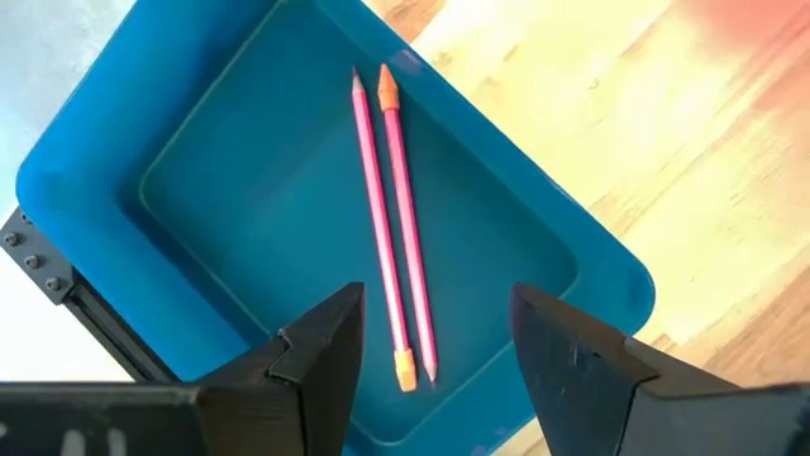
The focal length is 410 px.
Q: To get my fingers lined up with the pink stick located at (358, 94), which way and how far do I move sideways, in metres? No need to be exact.
A: 0.04 left
Q: Ignoring left-right and up-down, how far ahead of the fingers along the gripper's axis is the dark blue bin located at (193, 191), in metres? No need to be exact. Digits only.
A: 0.16
Q: Test item: indicate whether the dark blue bin located at (193, 191) is located left or right of the gripper.
A: left
Q: From the fingertips, how far forward (along the gripper axis) is the pink stick located at (358, 94), in metres? No need to be exact. Digits only.
A: 0.15
Q: What is the up/down distance the TCP must travel in the tool frame to align with the pink stick located at (358, 94), in metres? No need to be exact.
A: 0.05 up
